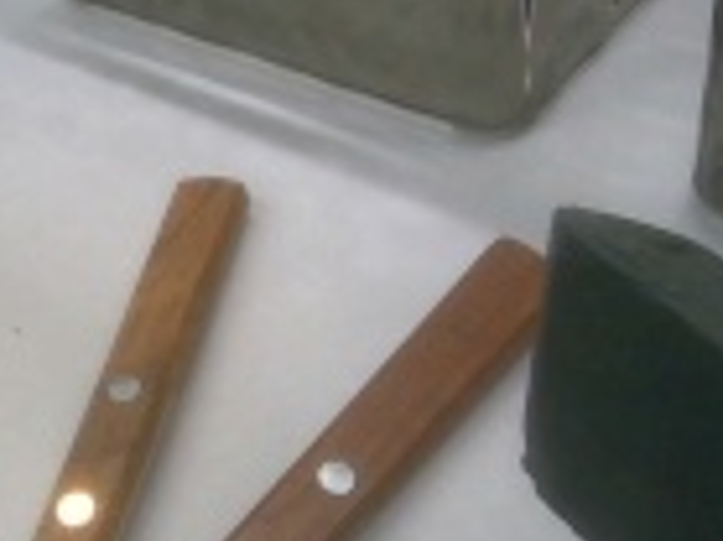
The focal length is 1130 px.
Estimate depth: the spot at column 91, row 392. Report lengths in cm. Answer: 22.2
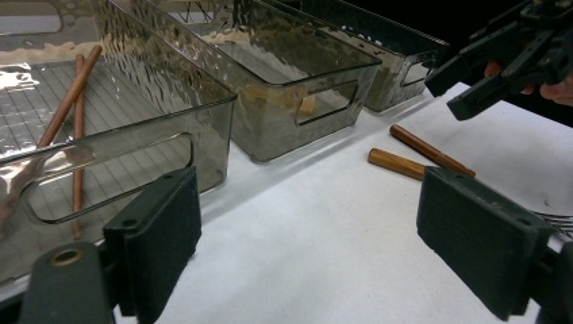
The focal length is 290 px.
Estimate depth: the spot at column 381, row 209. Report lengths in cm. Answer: 24.4
